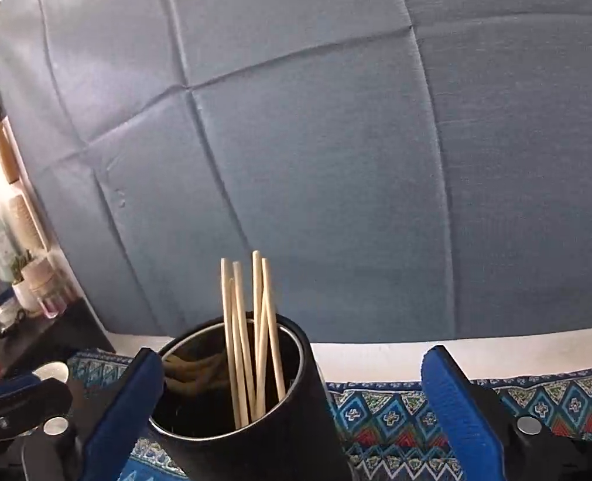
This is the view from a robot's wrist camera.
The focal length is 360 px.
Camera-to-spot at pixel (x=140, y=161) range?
approx. 37.0 cm

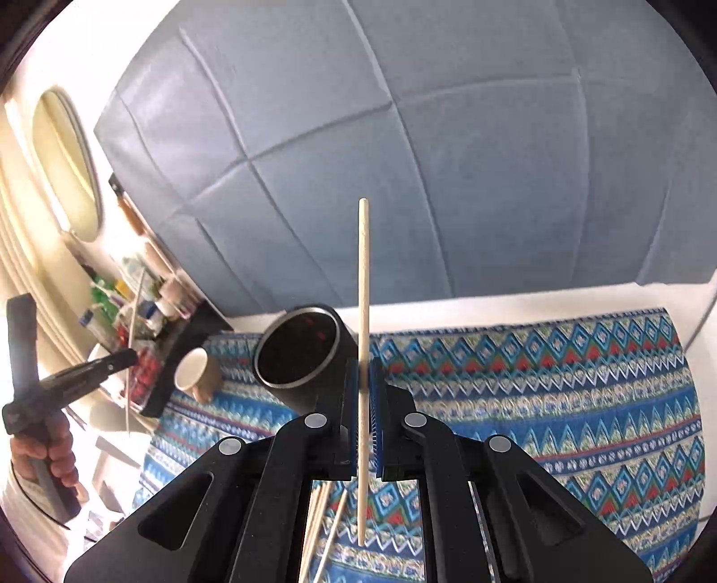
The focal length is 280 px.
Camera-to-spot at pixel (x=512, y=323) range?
approx. 35.7 cm

